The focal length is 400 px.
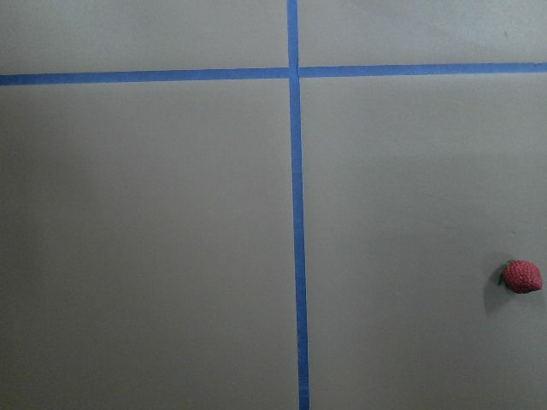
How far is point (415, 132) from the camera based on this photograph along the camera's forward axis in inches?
14.76

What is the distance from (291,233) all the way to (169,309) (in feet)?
0.44

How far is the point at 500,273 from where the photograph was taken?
0.38 m

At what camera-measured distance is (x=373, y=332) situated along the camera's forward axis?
377mm

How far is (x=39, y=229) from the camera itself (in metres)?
0.37

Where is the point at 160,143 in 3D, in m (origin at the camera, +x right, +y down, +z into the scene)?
(-0.106, -0.059, 0.371)

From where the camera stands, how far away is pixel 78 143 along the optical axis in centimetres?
36.9

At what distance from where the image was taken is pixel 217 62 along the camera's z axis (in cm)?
37.1

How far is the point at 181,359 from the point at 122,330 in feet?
0.20

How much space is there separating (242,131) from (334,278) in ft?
0.54

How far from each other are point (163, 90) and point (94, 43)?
0.253 ft

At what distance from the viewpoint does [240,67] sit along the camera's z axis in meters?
0.37

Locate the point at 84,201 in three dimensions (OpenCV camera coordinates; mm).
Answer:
(-177, -6, 370)

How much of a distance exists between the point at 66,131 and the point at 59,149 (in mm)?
18

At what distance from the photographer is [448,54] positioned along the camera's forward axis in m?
0.38

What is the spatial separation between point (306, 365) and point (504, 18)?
379 mm

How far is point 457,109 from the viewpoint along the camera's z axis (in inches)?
14.78

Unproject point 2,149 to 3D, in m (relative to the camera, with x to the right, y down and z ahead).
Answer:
(-0.252, -0.054, 0.367)
